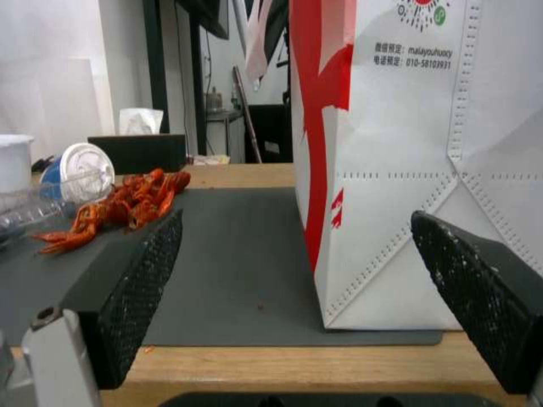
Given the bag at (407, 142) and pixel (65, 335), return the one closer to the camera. pixel (65, 335)
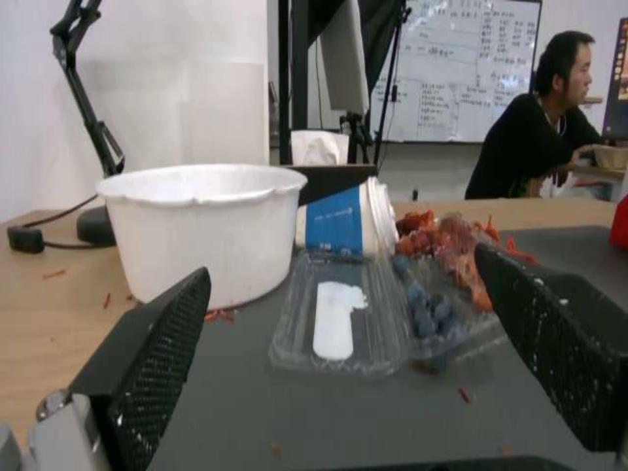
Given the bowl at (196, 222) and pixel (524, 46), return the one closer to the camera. bowl at (196, 222)
